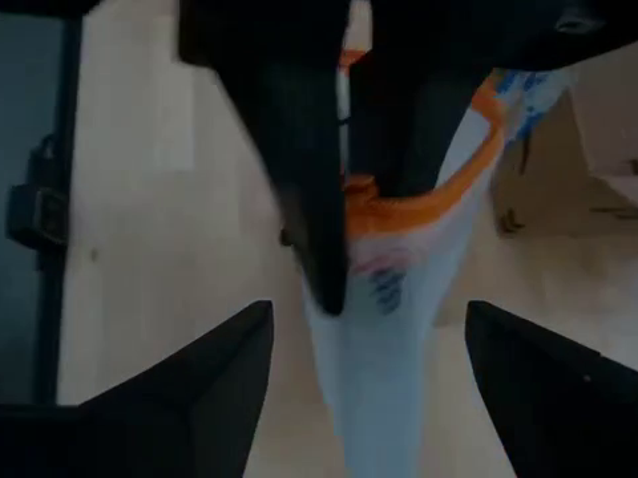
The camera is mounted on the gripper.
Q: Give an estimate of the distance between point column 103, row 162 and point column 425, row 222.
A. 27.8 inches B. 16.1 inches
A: B
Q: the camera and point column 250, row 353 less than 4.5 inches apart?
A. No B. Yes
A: B
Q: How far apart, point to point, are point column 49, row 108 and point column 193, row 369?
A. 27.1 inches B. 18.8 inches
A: B
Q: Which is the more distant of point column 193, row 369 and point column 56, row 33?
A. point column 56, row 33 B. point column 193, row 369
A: A
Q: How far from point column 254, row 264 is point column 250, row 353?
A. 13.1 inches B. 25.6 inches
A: A
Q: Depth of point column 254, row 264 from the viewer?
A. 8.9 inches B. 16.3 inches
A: B
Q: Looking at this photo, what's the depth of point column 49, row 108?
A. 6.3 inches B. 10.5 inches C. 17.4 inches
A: C
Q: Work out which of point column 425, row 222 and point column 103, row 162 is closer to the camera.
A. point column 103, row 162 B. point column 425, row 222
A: B
